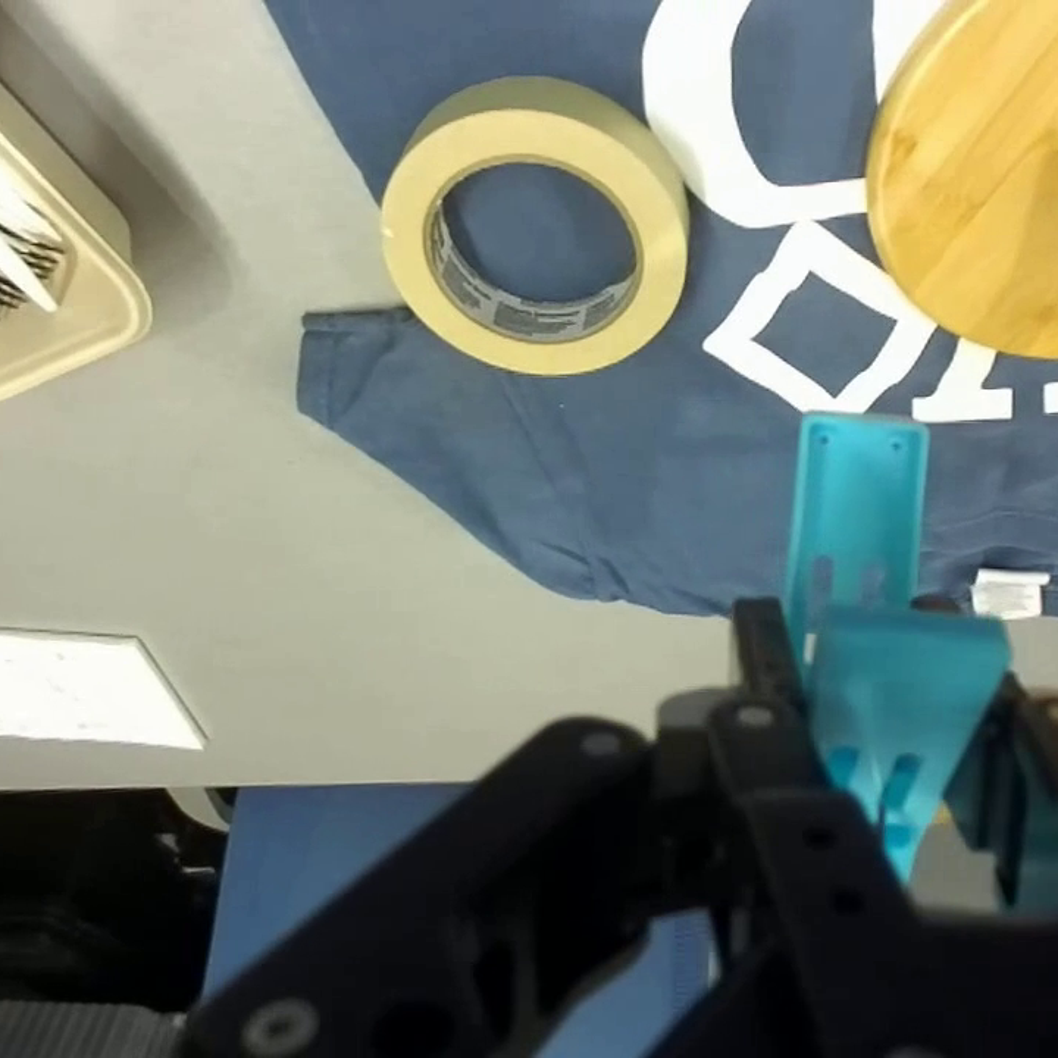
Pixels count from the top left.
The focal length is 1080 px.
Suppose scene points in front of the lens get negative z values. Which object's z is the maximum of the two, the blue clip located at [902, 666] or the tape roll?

the blue clip

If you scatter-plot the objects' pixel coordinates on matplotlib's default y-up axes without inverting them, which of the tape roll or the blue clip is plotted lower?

the tape roll

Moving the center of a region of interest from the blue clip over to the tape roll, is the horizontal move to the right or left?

left

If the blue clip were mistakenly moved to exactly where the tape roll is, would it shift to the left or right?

left

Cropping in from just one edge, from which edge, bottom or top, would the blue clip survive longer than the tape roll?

top

